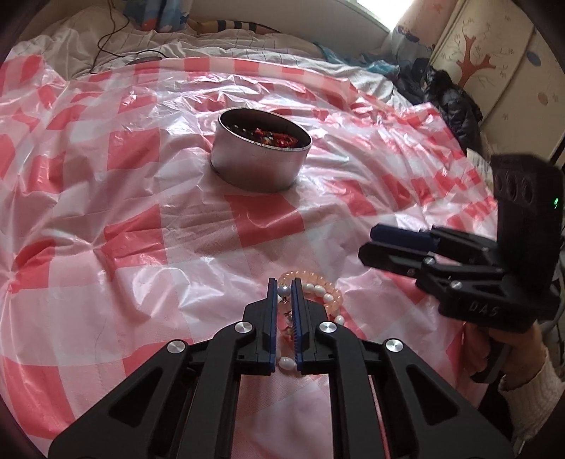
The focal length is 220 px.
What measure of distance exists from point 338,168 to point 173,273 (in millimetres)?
228

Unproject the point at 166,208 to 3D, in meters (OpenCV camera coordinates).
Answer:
(-0.086, -0.016, 0.147)

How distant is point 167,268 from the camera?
12.8cm

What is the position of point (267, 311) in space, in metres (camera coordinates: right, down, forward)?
(-0.006, 0.036, 0.092)

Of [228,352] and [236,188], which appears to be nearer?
[228,352]

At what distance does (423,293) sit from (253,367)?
0.560 ft

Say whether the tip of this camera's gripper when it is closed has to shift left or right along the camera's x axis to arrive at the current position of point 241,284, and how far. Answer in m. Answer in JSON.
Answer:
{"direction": "left", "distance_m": 0.027}

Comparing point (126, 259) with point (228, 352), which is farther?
point (126, 259)

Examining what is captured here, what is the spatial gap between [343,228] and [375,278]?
0.06 meters

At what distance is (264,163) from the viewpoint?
0.595 ft

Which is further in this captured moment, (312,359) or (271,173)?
(271,173)

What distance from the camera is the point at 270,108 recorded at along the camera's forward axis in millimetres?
318

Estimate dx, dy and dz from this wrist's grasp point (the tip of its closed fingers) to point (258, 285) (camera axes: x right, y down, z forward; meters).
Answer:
(-0.015, 0.005, 0.022)

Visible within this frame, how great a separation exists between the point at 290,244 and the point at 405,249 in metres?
0.09

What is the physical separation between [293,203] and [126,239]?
5.71 inches

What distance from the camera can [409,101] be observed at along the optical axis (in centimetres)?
79.5

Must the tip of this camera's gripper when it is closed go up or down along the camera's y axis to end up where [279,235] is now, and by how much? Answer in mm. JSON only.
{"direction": "up", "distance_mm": 31}

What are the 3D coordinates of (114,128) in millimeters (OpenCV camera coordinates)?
(-177, -109, 163)

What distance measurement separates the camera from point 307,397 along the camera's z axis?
99 mm

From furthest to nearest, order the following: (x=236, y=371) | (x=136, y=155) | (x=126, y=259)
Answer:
(x=136, y=155) → (x=126, y=259) → (x=236, y=371)

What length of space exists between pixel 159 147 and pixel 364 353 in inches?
8.86

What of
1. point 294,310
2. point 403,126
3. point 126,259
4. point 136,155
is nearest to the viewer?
point 294,310

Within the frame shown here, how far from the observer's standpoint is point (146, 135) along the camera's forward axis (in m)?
0.18

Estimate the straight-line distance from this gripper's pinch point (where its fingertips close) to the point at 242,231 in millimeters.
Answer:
56

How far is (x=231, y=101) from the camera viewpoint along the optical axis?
292 millimetres

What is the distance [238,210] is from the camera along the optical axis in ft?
0.57

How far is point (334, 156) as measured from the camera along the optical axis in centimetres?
27.8
